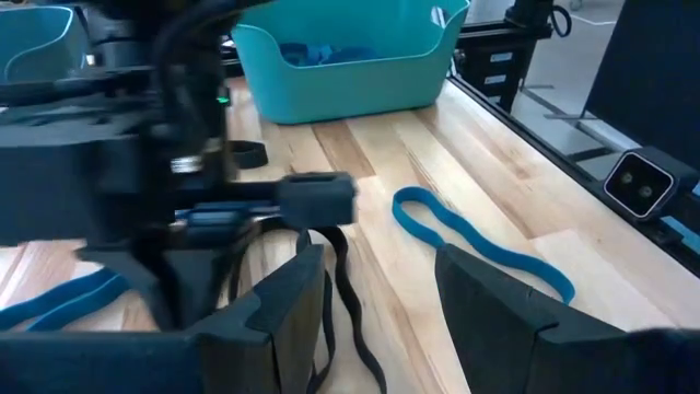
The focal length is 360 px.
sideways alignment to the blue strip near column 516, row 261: 11.2 centimeters right
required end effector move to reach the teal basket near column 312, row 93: 5.7 centimeters left, then 3.2 centimeters up, then 32.3 centimeters forward
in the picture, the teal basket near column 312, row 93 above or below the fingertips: above
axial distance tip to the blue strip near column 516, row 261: 13.7 centimeters
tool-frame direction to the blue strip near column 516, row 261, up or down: down
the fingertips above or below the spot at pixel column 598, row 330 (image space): above
